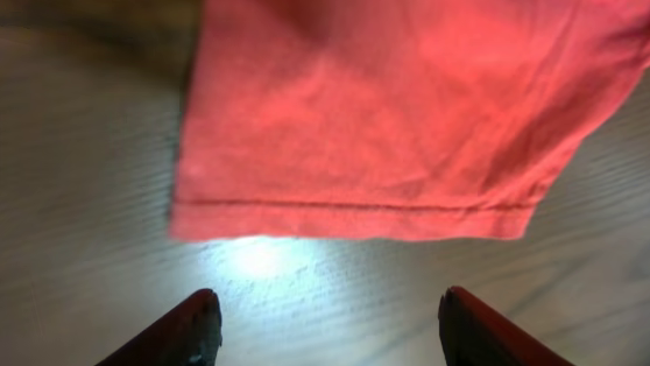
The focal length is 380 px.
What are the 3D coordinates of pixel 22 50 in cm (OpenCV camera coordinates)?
(-10.2, -4.5, 12.7)

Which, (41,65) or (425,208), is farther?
(425,208)

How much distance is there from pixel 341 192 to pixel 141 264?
0.309 ft

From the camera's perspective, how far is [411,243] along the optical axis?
0.669 feet

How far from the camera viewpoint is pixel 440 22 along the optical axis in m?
0.156

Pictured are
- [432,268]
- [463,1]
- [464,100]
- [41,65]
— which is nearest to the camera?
[41,65]

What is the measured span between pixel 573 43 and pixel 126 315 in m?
0.248

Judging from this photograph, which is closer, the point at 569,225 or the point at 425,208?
the point at 425,208

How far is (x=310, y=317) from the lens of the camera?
0.668 feet

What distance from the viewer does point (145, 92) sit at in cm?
14.2

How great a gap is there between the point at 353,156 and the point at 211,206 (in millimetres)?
67

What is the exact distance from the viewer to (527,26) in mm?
170

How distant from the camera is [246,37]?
0.468ft

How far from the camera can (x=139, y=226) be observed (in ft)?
0.526

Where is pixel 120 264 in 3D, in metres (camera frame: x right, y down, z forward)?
(-0.088, 0.035, 0.164)

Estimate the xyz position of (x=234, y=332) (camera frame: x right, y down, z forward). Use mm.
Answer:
(-46, 76, 194)

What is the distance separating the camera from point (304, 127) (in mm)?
162

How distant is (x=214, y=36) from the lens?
0.140m

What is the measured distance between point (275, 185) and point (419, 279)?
0.338 feet

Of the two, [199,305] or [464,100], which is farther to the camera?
[464,100]

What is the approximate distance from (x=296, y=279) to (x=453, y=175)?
0.095 m

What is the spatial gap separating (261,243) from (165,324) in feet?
0.348

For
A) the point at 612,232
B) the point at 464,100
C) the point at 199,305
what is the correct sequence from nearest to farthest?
1. the point at 199,305
2. the point at 464,100
3. the point at 612,232
